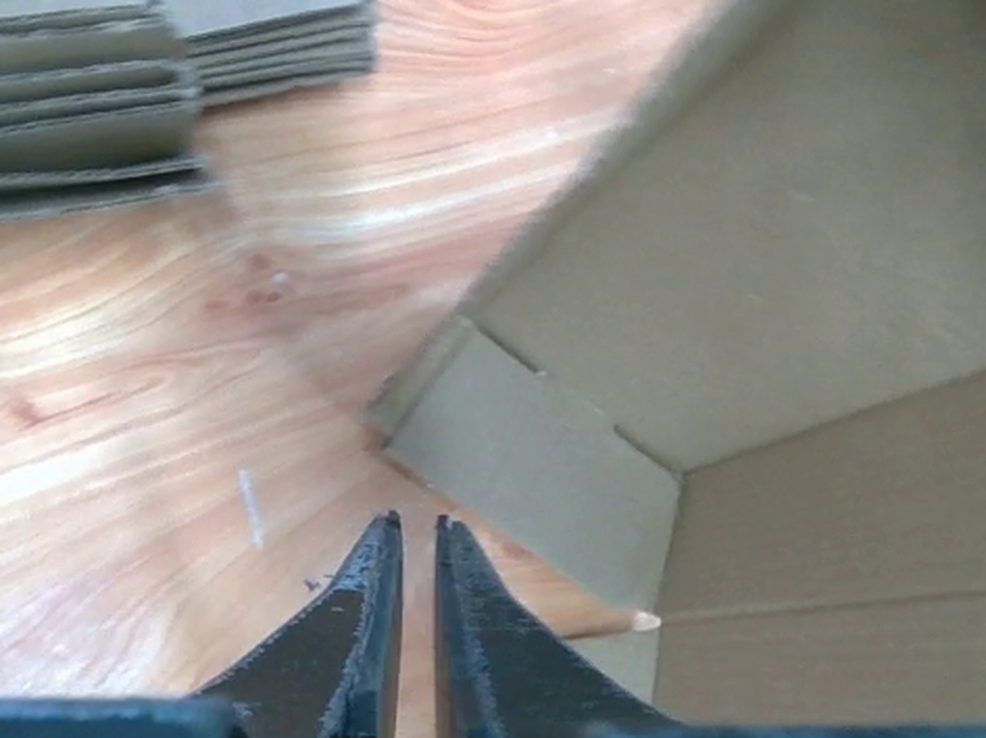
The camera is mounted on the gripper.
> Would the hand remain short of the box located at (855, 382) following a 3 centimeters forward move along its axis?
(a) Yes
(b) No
(a)
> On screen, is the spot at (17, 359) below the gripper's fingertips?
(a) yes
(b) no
(b)
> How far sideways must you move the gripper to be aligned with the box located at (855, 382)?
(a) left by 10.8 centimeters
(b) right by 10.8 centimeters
(b)
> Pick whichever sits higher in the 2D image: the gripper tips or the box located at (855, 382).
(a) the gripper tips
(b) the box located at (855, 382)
(b)
